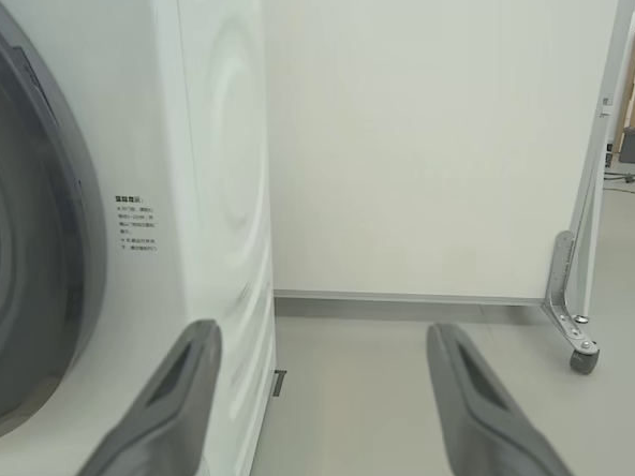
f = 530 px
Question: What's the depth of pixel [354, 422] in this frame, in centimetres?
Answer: approximately 84.0 centimetres

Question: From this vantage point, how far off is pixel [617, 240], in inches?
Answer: approximately 64.1 inches

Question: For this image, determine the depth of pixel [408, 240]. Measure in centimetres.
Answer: approximately 105.3 centimetres

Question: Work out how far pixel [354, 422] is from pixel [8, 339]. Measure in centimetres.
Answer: approximately 57.8 centimetres

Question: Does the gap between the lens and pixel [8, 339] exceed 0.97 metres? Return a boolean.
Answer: false

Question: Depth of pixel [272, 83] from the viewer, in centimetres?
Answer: approximately 93.8 centimetres

